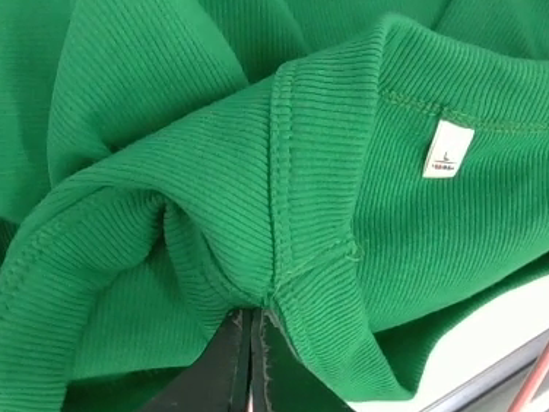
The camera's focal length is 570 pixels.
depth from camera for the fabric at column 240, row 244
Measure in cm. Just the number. 12.7
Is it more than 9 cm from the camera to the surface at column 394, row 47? yes
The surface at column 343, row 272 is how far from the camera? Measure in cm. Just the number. 14.2
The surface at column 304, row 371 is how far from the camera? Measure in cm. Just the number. 10.0
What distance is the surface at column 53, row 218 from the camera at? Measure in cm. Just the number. 13.0
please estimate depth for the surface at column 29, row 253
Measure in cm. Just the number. 13.0
